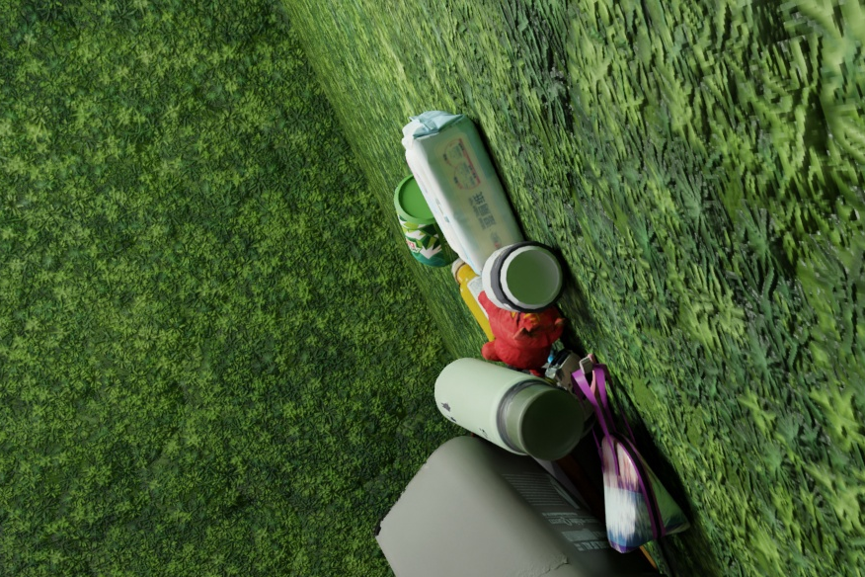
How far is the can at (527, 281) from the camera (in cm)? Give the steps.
Opposite edges: (481, 278), (564, 278)
True size across the line of sight ≈ 7.8 cm
Size in the image = 564 - 481 = 83 px
Focal length ≈ 910 px
Depth = focal length × true size / size in the image = 910 × 7.8 / 83 = 85.5 cm
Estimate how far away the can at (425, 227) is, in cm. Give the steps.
Opposite edges: (404, 178), (442, 266)
True size across the line of sight ≈ 13.4 cm
Size in the image = √((442 - 404)² + (266 - 178)²) = 96 px
Depth = focal length × true size / size in the image = 910 × 13.4 / 96 = 127.0 cm
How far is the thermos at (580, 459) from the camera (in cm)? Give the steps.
Opposite edges: (575, 355), (591, 513)
True size across the line of sight ≈ 19.1 cm
Size in the image = √((591 - 575)² + (513 - 355)²) = 159 px
Depth = focal length × true size / size in the image = 910 × 19.1 / 159 = 109.3 cm
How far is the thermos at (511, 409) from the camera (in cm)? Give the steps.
Opposite edges: (434, 385), (585, 433)
True size across the line of sight ≈ 15.8 cm
Size in the image = √((585 - 434)² + (433 - 385)²) = 158 px
Depth = focal length × true size / size in the image = 910 × 15.8 / 158 = 91.0 cm
